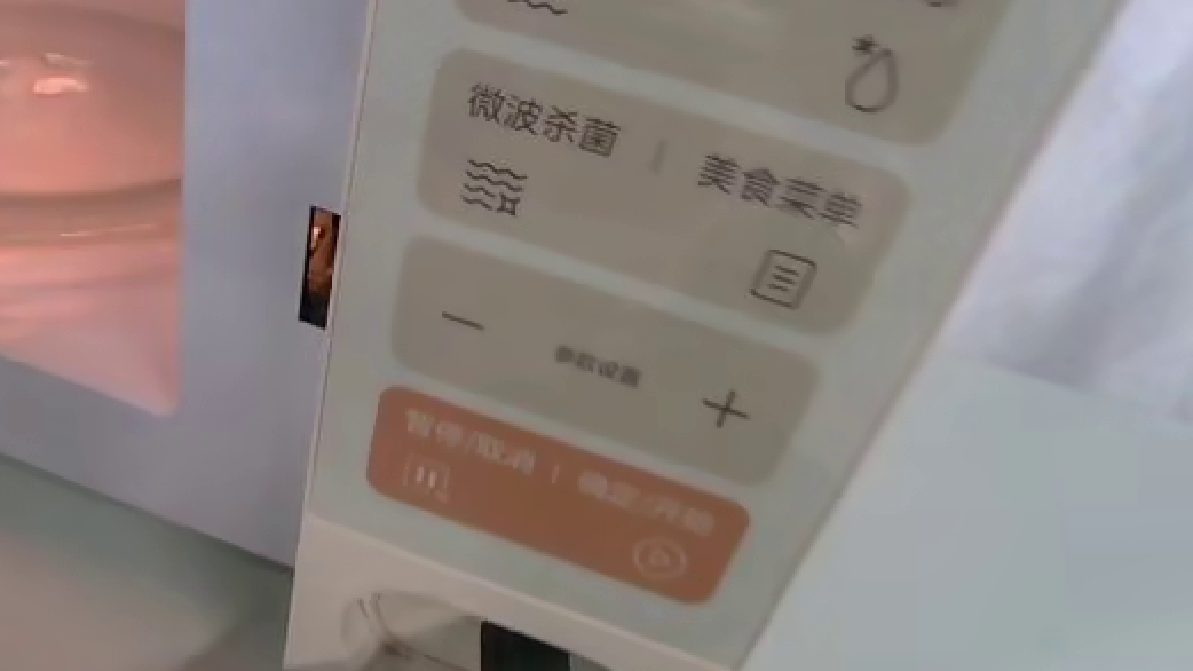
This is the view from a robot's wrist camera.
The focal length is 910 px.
How far away from the viewer does the orange button sit (centimetres)? Round it. Format: JSON
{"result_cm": 14}
